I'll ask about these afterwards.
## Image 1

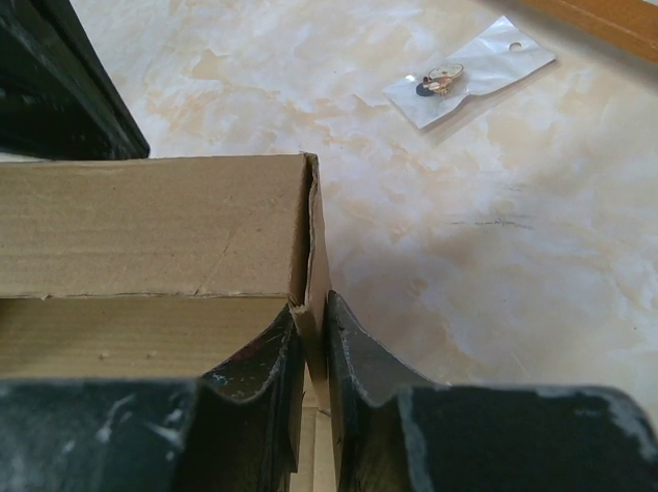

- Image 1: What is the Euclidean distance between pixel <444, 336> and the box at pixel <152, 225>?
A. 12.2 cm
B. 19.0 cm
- A
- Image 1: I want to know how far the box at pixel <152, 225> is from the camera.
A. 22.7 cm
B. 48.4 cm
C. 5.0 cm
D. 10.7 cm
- D
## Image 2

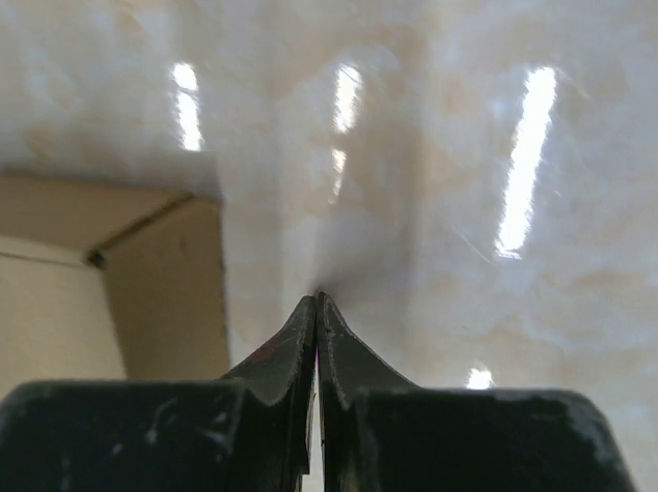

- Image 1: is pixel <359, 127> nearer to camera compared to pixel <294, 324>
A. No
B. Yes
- A
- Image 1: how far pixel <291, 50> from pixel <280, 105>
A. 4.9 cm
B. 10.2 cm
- A
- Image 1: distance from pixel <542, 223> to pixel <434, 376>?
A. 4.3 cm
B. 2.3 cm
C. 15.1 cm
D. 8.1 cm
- D
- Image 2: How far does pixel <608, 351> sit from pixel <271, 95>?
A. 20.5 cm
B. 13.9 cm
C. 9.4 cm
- B
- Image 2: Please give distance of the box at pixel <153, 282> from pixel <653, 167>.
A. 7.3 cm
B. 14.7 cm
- B
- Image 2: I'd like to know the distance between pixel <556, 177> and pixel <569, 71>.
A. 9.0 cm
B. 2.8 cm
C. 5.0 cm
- B
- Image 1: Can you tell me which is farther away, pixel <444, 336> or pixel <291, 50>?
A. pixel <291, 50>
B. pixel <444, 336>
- A
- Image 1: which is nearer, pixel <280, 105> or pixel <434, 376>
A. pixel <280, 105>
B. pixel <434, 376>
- B
